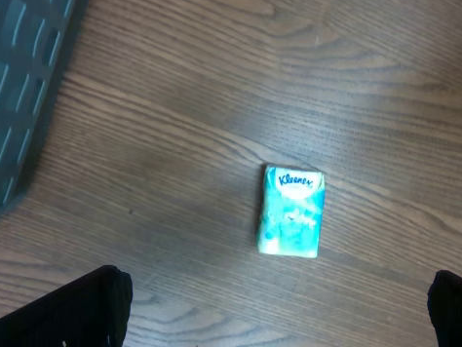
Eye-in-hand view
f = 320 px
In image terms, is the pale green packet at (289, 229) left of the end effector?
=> Nope
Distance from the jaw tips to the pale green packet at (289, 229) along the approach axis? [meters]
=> 0.149 m from the fingertips.
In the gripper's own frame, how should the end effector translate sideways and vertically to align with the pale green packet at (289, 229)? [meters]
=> The gripper should go 0.011 m right and 0.089 m down.
